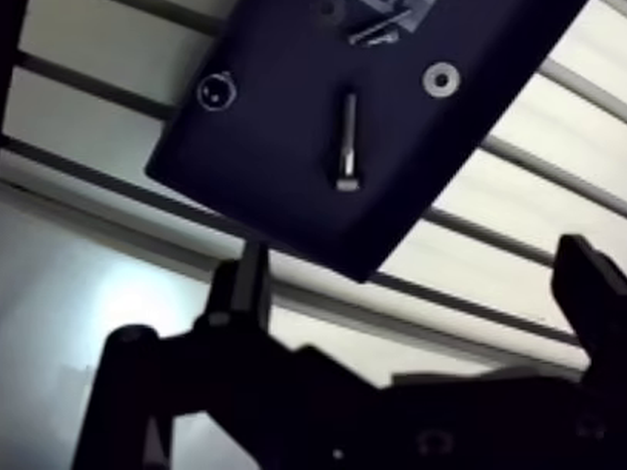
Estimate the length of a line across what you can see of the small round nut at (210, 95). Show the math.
Actual size ≈ 1.9 cm
Opposite edges: (197, 102), (234, 83)
Size in pixels = √((234 − 197)² + (102 − 83)²) = 42 px
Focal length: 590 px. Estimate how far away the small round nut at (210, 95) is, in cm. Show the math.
Depth = focal length × actual size / size in pixels = 590 × 1.9 / 42 = 26.7 cm
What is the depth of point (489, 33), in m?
0.26
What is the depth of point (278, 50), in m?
0.27
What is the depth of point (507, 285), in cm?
34.5
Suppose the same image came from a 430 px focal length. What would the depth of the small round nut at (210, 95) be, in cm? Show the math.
Depth = focal length × actual size / size in pixels = 430 × 1.9 / 42 = 19.5 cm
